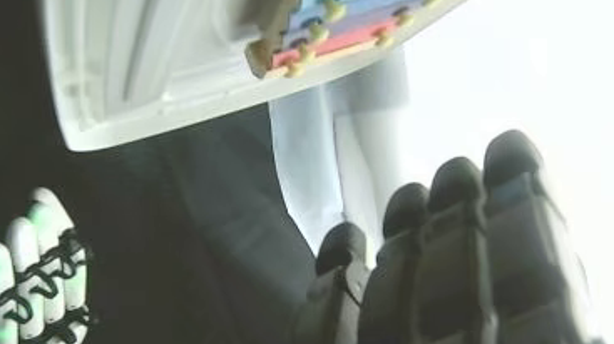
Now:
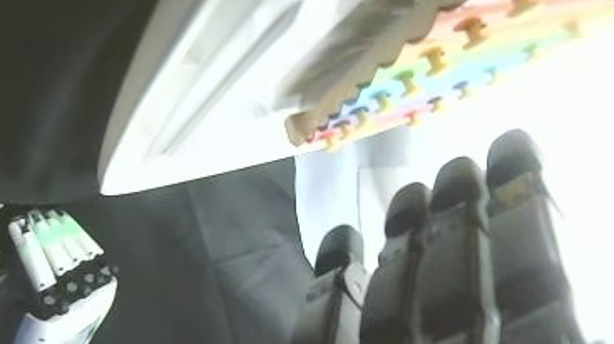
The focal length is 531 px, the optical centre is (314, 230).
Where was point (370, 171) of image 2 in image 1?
[349, 118]
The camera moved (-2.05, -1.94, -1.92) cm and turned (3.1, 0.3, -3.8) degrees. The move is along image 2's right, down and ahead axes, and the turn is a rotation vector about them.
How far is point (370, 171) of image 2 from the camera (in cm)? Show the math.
Same point in image 1: (349, 118)
Lens distortion: small
With the camera's turn undone = (349, 118) rotated by (-3.1, -0.3, 3.8) degrees = (352, 150)
Disparity in y = 150 - 171 = -21 px
Pixels from centre = 150 - 230 = -80 px
Depth = (focal length * move down - pixels from centre * move ahead) / disparity = (531 * (-1.94) - (-80) * (-1.92)) / (-21) = (-1030.14 - 153.6) / (-21) = -1183.74 / (-21) = 56.4 cm
